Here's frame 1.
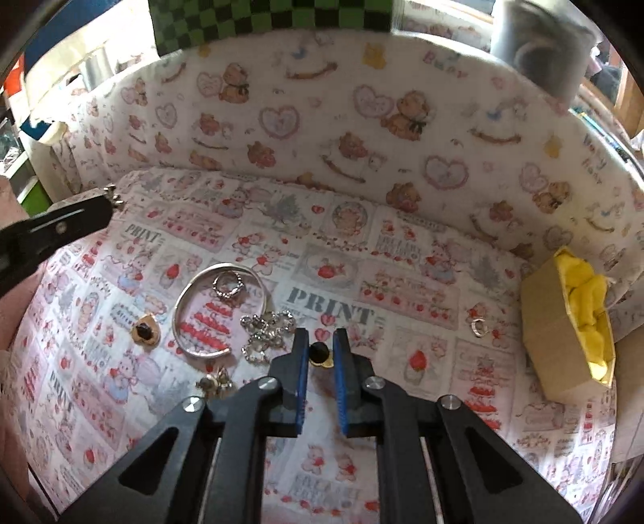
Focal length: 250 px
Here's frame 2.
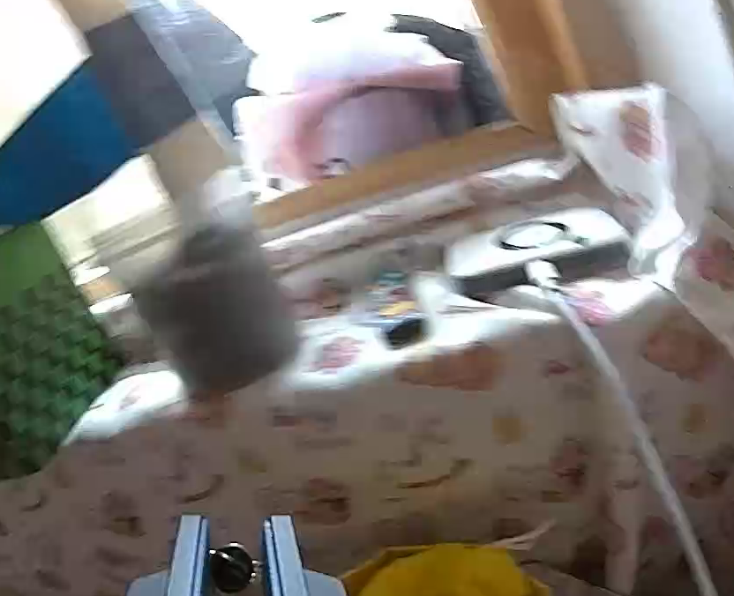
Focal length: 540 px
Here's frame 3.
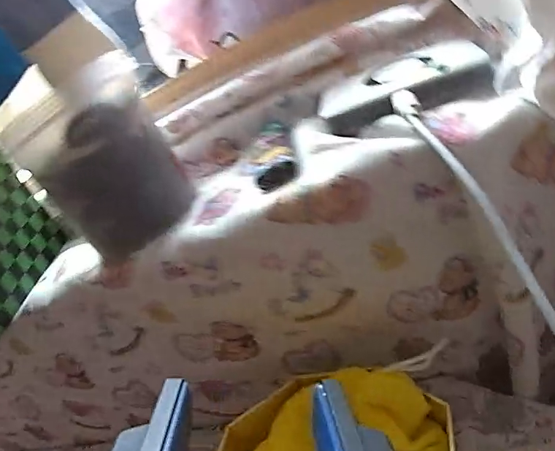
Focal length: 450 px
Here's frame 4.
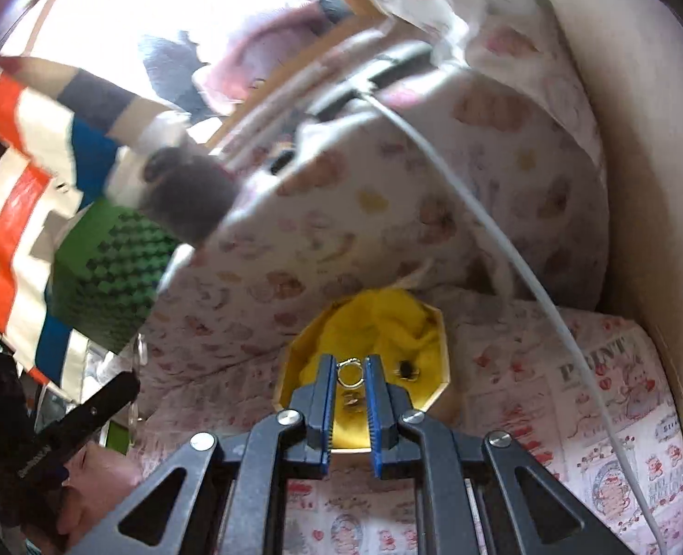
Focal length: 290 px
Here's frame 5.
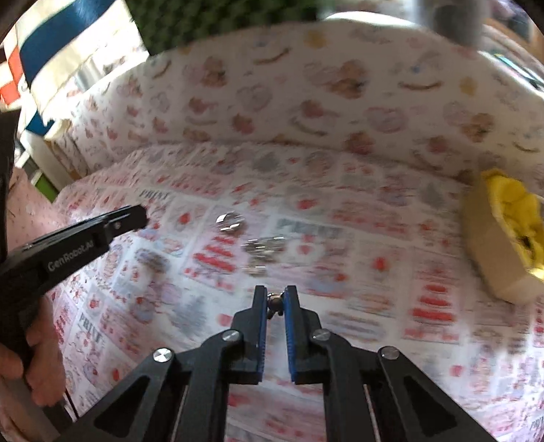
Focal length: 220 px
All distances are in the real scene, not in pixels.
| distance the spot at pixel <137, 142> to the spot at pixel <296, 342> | 39.0 cm |
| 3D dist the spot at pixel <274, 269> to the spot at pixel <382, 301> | 8.1 cm |
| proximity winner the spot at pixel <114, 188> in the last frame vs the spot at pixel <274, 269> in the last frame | the spot at pixel <274, 269> in the last frame |
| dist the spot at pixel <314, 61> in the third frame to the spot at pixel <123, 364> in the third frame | 23.9 cm |
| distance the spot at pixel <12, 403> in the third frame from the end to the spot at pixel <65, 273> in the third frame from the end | 15.9 cm |
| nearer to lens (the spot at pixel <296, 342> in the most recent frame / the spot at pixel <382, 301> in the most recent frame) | the spot at pixel <296, 342> in the most recent frame |
